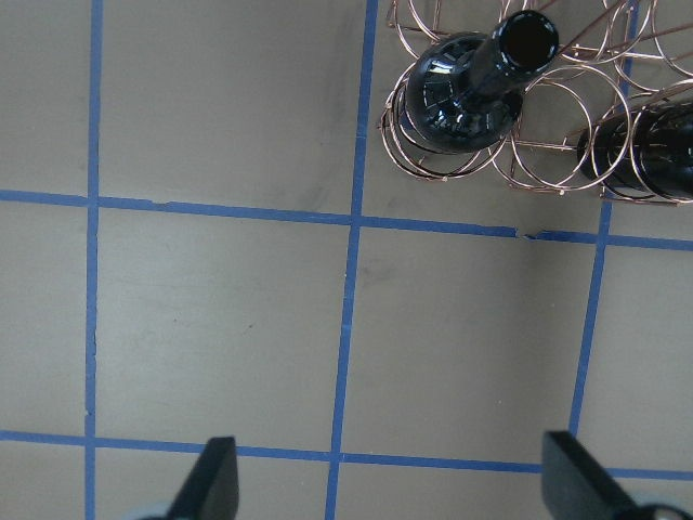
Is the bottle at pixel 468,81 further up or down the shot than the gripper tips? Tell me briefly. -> In the shot, the bottle at pixel 468,81 appears further up.
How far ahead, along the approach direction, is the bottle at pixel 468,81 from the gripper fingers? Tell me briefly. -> 113 mm from the fingertips.
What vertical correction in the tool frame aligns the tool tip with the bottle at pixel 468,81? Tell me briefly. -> Target offset 142 mm up.
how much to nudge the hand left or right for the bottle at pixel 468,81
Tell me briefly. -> From here, 50 mm to the right.
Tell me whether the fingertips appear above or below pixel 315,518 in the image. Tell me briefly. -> In the image, the fingertips are above pixel 315,518.
